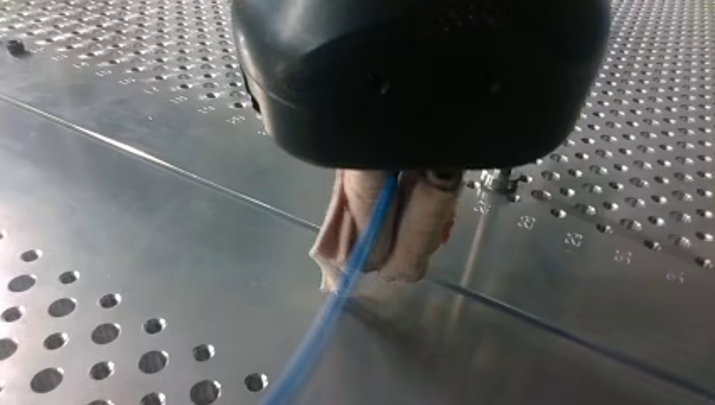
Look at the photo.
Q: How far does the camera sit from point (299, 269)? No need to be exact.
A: 19 cm.
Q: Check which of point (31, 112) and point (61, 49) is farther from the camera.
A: Point (61, 49).
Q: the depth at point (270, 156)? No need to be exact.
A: 25 cm.
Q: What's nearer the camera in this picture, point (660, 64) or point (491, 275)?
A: Point (491, 275).
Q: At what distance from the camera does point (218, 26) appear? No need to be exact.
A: 39 cm.
